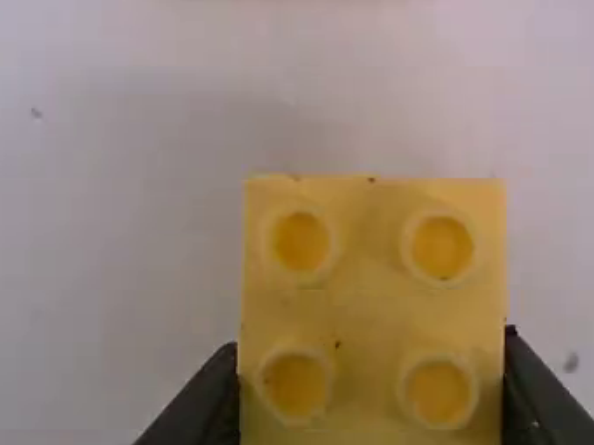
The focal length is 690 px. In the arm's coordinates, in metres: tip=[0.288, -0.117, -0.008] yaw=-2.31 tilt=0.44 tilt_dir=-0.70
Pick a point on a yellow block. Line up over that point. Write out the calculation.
Yellow block: at (371, 351)
Going straight down, the gripper lands at: (371, 376)
Gap right in the picture ≈ 0.000 m
Gap up in the picture ≈ 0.007 m
Picture right, in the arm's axes = (cos(yaw), sin(yaw)) = (cos(-2.31), sin(-2.31)) = (-0.674, -0.739)
Picture up, in the arm's axes = (-sin(yaw), cos(yaw)) = (0.739, -0.674)
Move = gap right × picture right + gap up × picture up = 0.000 × (-0.674, -0.739) + 0.007 × (0.739, -0.674) = (0.005, -0.005) m
Target = tip + move = (0.288, -0.117) + (0.005, -0.005) = (0.293, -0.122) m
Length of the move = √(0.005² + (-0.005)²) = 0.007 m
Lined up already (within 0.02 m)? 0.007 < 0.02, so yes
